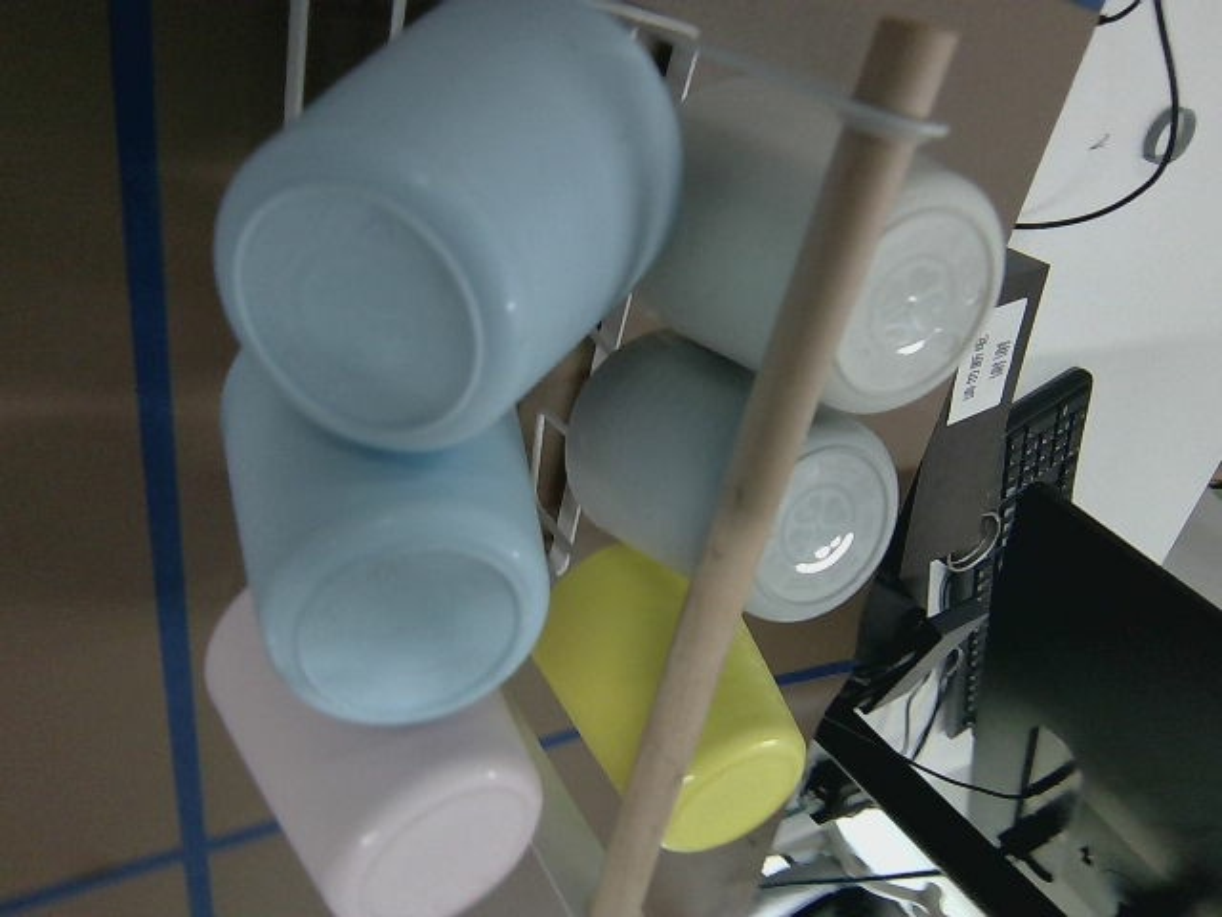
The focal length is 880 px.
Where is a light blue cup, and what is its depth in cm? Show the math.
Location: (396, 568)
Edges: (243, 554), (534, 500)
Span in pixels = √((534 - 243)² + (554 - 500)²) = 296 px
Actual span ≈ 5.7 cm
Depth = focal length · actual span / span in pixels = 880 · 5.7 / 296 = 16.9 cm
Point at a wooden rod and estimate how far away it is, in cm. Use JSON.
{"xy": [905, 65], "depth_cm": 14.6}
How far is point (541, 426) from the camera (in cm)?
36.5
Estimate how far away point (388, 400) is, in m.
0.149
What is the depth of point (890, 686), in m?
0.747
